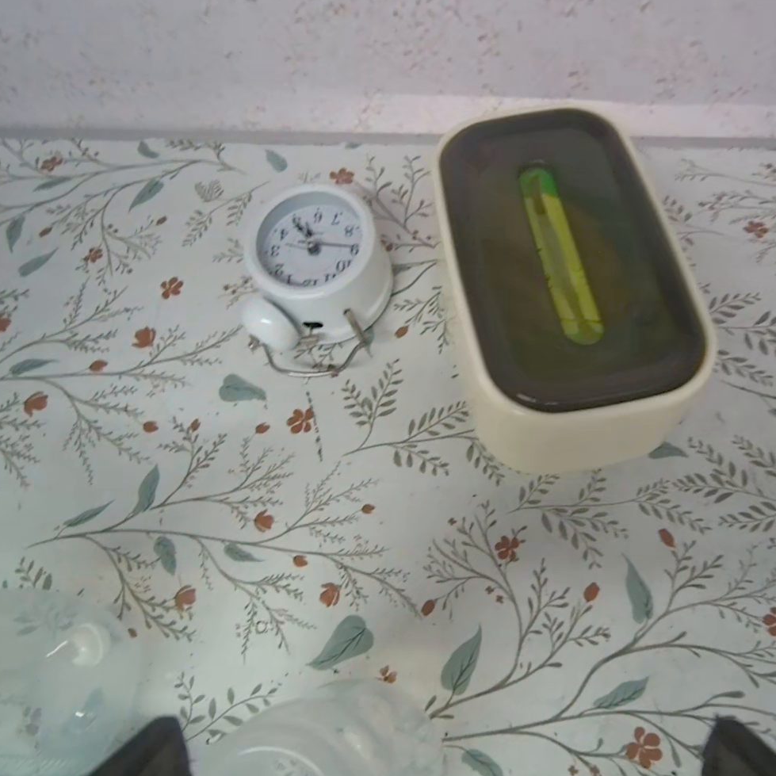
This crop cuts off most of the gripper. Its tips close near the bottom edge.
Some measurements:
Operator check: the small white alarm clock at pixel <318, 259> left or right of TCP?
left

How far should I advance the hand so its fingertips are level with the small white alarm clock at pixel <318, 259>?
28.2 cm

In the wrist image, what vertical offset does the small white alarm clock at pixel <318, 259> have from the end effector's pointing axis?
up 3.9 cm

